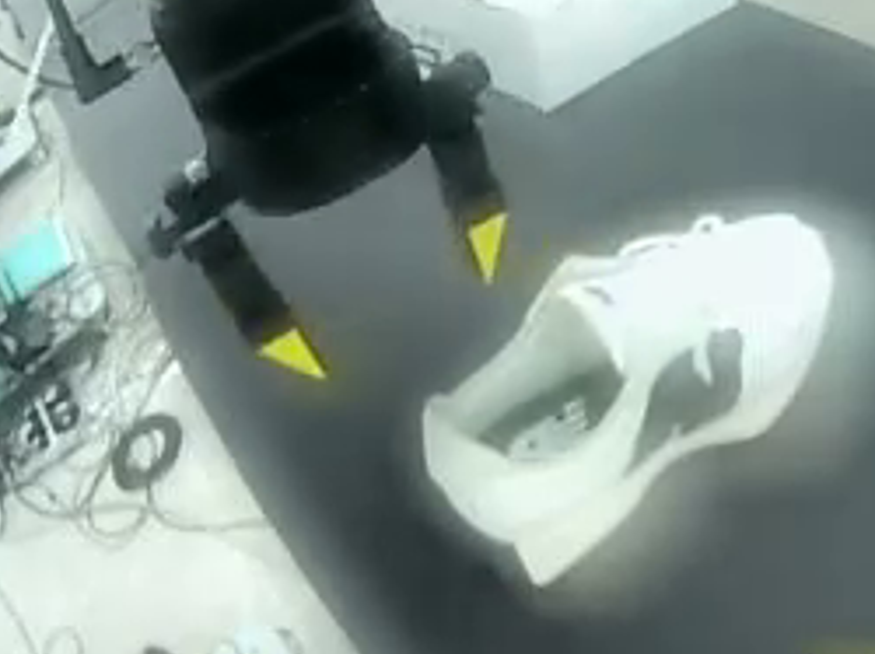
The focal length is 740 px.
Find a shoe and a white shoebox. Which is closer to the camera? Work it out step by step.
Shoe: pixel (659, 351), depth ≈ 35.7 cm
White shoebox: pixel (575, 26), depth ≈ 60.3 cm
Compare the depths: 35.7 < 60.3
Answer: shoe
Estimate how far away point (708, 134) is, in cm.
59.1
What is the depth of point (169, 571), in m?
1.326
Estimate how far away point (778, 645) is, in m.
0.357
